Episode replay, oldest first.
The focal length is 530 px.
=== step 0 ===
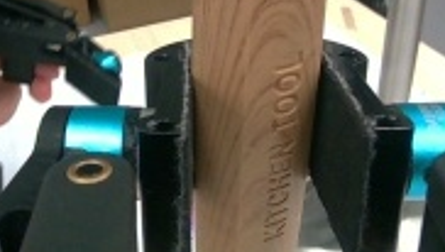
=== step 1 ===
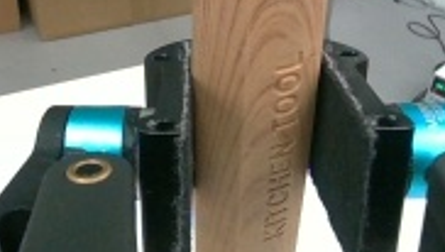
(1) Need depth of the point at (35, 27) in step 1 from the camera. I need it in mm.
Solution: 1975 millimeters
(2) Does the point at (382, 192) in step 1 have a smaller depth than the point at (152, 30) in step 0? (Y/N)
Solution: Y
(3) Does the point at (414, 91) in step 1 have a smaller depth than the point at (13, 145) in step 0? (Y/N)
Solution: N
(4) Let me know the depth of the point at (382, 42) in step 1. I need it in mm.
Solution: 2177 millimeters
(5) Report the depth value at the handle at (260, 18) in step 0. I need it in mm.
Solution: 79 millimeters
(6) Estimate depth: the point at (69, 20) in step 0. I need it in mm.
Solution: 298 millimeters
